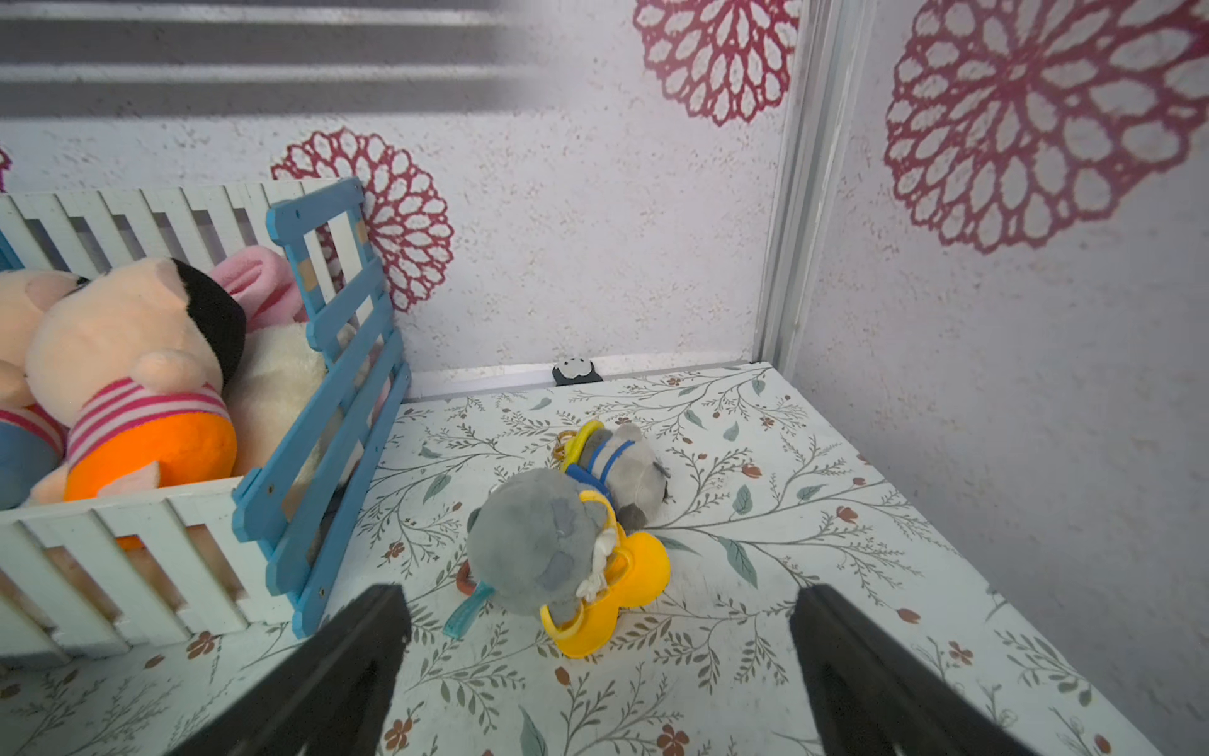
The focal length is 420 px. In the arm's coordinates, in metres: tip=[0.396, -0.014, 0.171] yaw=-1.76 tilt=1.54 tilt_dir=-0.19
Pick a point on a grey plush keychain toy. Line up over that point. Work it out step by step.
Grey plush keychain toy: pixel (543, 543)
Going straight down, the gripper lands: below the image
Offset right in the image ~ -0.032 m
Offset up in the image ~ 0.100 m
Image right, in the arm's axes = (cos(yaw), sin(yaw)) = (cos(-1.76), sin(-1.76)) = (-0.188, -0.982)
Image up, in the arm's axes = (-sin(yaw), cos(yaw)) = (0.982, -0.188)
Move = offset right * image right + offset up * image up = -0.032 * (-0.188, -0.982) + 0.100 * (0.982, -0.188) = (0.104, 0.013) m
Goal = tip + move = (0.396, -0.014) + (0.104, 0.013) = (0.500, -0.001) m
Length of the move = sqrt(0.104**2 + 0.013**2) = 0.105 m
Lined up already (within 0.02 m)? 0.105 >= 0.02, so no
